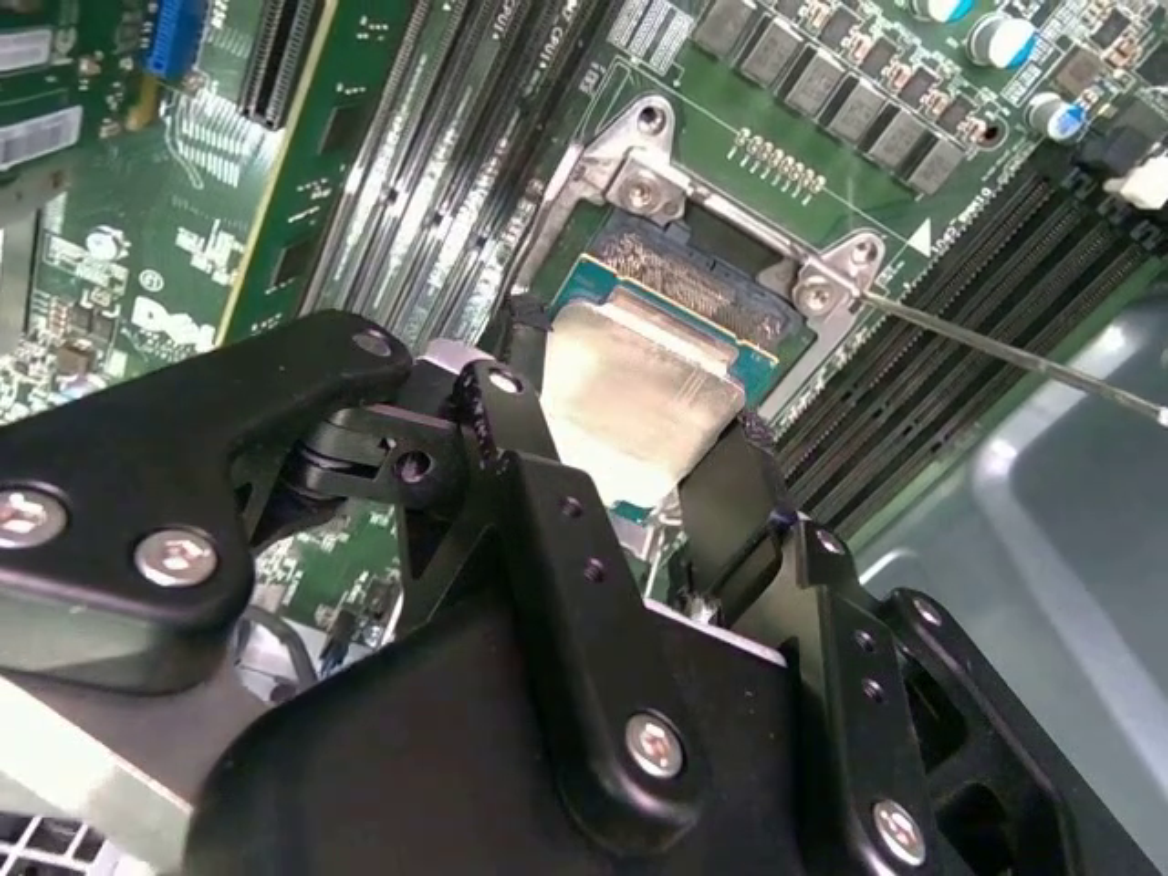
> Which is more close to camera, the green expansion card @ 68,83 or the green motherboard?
the green expansion card
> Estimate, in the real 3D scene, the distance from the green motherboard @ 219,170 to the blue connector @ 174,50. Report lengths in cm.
around 2.5 cm
